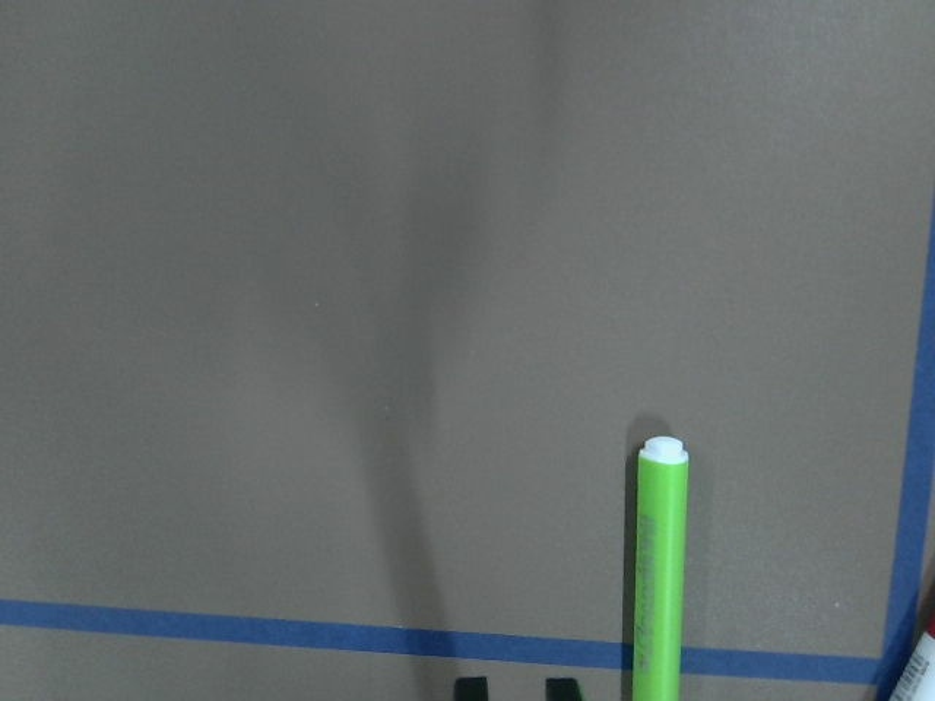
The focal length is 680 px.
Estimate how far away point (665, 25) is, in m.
0.211
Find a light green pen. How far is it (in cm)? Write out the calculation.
Location: (663, 459)
Edges: (635, 568), (682, 569)
Apparent size = sqrt((682 - 635)**2 + (569 - 568)**2) = 47 px
True size ~ 1.5 cm
Distance from the camera = focal length * true size / apparent size = 680 * 1.5 / 47 = 21.7 cm
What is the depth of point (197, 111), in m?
0.220
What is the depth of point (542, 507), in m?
0.233
